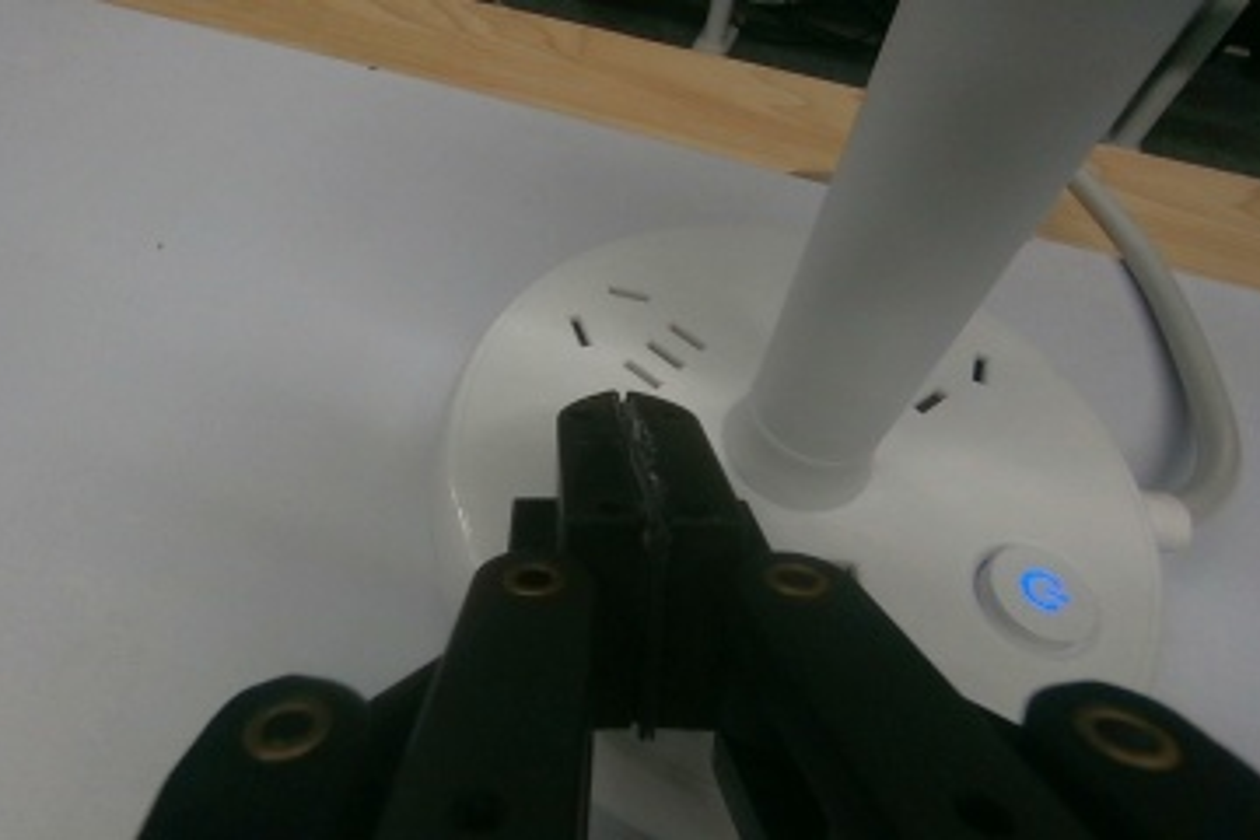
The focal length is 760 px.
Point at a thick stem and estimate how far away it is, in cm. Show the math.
Location: (957, 211)
Opposite edges: (845, 153), (1006, 266)
Apparent span = √((1006 - 845)² + (266 - 153)²) = 197 px
Physical span ≈ 2.1 cm
Depth = focal length × physical span / apparent span = 760 × 2.1 / 197 = 8.1 cm
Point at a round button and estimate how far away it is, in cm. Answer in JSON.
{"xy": [1041, 593], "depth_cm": 11.0}
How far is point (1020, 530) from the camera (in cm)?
11.8
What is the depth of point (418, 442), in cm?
15.8
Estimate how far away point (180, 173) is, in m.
0.206
